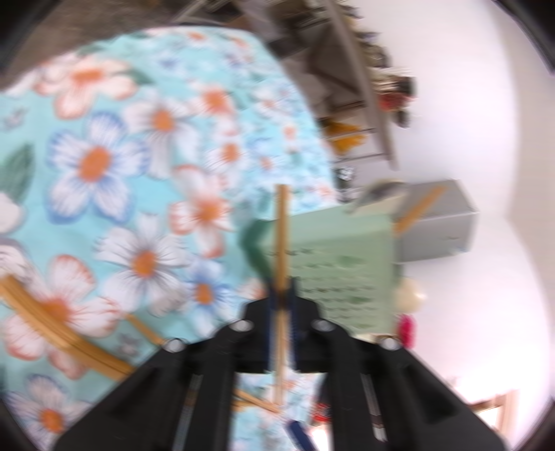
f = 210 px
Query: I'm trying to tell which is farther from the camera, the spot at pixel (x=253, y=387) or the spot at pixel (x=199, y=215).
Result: It's the spot at pixel (x=253, y=387).
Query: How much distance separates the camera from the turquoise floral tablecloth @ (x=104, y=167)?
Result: Approximately 84 mm.
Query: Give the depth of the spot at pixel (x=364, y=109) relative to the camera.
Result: It's 1430 mm away.
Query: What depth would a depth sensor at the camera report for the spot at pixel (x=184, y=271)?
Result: The spot at pixel (x=184, y=271) sits about 134 mm away.
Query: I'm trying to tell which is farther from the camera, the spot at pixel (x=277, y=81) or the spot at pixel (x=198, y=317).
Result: The spot at pixel (x=277, y=81), it's more distant.
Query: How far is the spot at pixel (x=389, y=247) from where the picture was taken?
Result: Approximately 154 mm.
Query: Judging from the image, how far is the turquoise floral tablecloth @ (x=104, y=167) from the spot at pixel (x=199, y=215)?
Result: Somewhere around 78 mm.
